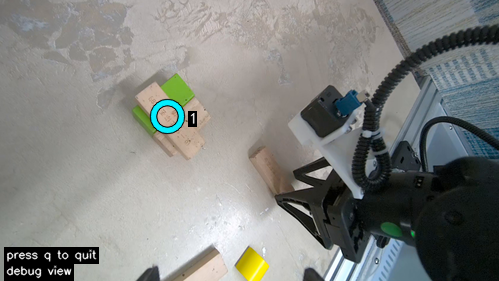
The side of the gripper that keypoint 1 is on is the left.
